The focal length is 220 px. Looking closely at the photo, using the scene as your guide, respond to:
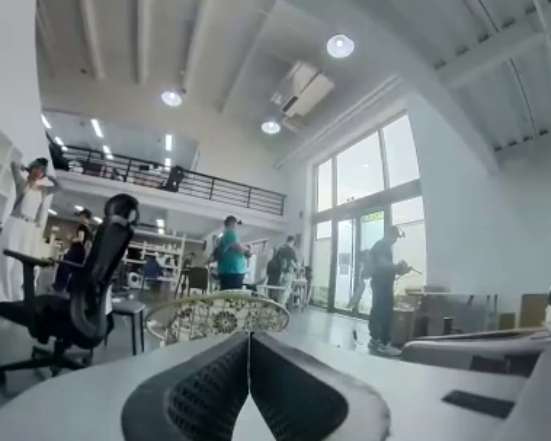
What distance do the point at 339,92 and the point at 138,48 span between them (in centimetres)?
488.5

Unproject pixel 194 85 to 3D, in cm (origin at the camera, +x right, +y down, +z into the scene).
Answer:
(-210.3, -367.8, 512.9)

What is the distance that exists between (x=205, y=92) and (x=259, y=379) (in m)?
6.696

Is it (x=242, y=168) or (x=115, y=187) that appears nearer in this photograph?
(x=115, y=187)

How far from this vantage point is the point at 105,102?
4.233 m

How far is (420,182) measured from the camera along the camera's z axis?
11.406 ft

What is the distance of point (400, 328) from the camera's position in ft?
8.784

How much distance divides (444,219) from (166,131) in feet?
20.580

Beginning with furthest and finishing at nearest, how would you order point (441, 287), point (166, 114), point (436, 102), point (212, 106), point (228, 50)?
point (212, 106), point (166, 114), point (228, 50), point (441, 287), point (436, 102)

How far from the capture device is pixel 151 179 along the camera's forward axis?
532.5 centimetres

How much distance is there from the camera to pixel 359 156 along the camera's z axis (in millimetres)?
5182

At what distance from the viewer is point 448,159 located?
10.064ft

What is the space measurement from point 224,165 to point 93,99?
3.969 metres

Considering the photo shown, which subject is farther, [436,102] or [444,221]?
[444,221]

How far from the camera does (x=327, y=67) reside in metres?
4.407

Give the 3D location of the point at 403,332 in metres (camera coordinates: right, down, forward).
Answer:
(1.780, 1.503, 2.636)

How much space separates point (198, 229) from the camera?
596.3 centimetres

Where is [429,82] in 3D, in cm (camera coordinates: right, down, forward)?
(127.7, -111.6, 146.5)

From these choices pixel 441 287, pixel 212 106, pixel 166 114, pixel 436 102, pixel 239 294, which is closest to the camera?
pixel 239 294

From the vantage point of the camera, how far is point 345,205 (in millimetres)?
5320

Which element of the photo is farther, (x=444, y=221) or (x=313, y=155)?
(x=313, y=155)

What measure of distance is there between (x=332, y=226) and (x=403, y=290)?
251.6cm

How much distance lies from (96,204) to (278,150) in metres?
5.488
